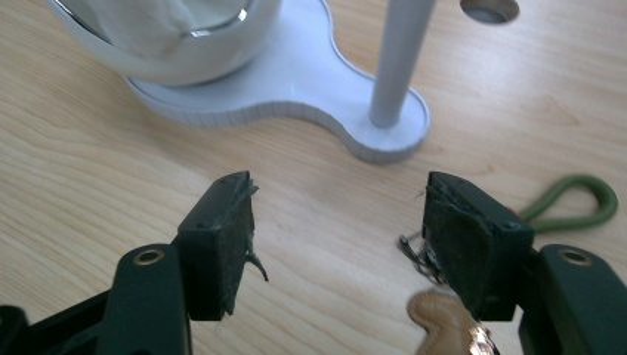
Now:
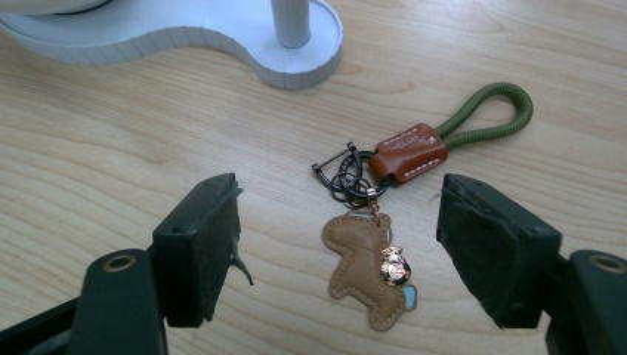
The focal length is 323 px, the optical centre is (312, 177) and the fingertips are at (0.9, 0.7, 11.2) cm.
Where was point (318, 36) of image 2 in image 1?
[407, 119]
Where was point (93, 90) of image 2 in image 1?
[200, 148]
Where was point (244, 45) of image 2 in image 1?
[341, 121]
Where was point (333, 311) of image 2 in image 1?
out of view
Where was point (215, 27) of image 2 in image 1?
[316, 104]
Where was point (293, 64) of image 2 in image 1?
[383, 141]
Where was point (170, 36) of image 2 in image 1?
[273, 107]
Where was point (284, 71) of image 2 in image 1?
[375, 147]
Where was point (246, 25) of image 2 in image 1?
[343, 104]
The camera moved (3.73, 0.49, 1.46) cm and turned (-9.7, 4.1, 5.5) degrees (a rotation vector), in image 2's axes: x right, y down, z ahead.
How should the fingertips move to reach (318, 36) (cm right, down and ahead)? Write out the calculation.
Same point in image 1: (407, 119)
Lens distortion: small
With the camera's turn undone = (407, 119) rotated by (9.7, -4.1, -5.5) degrees = (377, 54)
Parallax in x = 377 − 318 = 59 px
Pixels from centre = 377 − 312 = 65 px
Depth = (focal length × move right − pixels from centre × move ahead) ÷ parallax = (323 × 3.73 − 65 × 1.46) ÷ 59 = (1204.79 − 94.9) ÷ 59 = 1109.89 ÷ 59 = 18.8 cm
Right of the camera = (x − centre x) × depth ÷ focal length = (318 − 312) × 18.8 ÷ 323 = 0.3 cm
Down from the camera = (y − centre y) × depth ÷ focal length = (36 − 177) × 18.8 ÷ 323 = -8.2 cm
From the fingertips = (right, down, depth) − fingertips = (0.3, -8.2, 18.8) − (0.9, 0.7, 11.2) = (-0.6, -8.9, 7.6) cm
Would closing now pinch that exact spot? no
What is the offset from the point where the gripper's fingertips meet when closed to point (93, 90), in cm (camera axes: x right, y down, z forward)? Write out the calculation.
Same point in image 1: (200, 148)
Lens distortion: small
With the camera's turn undone = (200, 148) rotated by (9.7, -4.1, -5.5) degrees = (165, 103)
Parallax in x = 165 − 93 = 72 px
Pixels from centre = 165 − 312 = -147 px
Depth = (focal length × move right − pixels from centre × move ahead) ÷ parallax = (323 × 3.73 − (-147) × 1.46) ÷ 72 = (1204.79 − (-214.62)) ÷ 72 = 1419.41 ÷ 72 = 19.7 cm
Right of the camera = (x − centre x) × depth ÷ focal length = (93 − 312) × 19.7 ÷ 323 = -13.4 cm
Down from the camera = (y − centre y) × depth ÷ focal length = (90 − 177) × 19.7 ÷ 323 = -5.3 cm
From the fingertips = (right, down, depth) − fingertips = (-13.4, -5.3, 19.7) − (0.9, 0.7, 11.2) = (-14.3, -6.0, 8.5) cm
Would closing now pinch that exact spot? no
